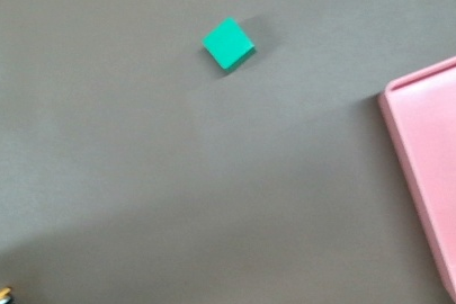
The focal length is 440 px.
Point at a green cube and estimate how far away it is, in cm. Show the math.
Location: (229, 45)
Endpoints: (215, 28), (243, 62)
Size in pixels = sqrt((243 - 215)^2 + (62 - 28)^2) = 44 px
True size ≈ 5.5 cm
Depth = focal length * true size / size in pixels = 440 * 5.5 / 44 = 55.0 cm
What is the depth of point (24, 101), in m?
0.646
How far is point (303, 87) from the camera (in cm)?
60.4
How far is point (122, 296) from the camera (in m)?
0.673
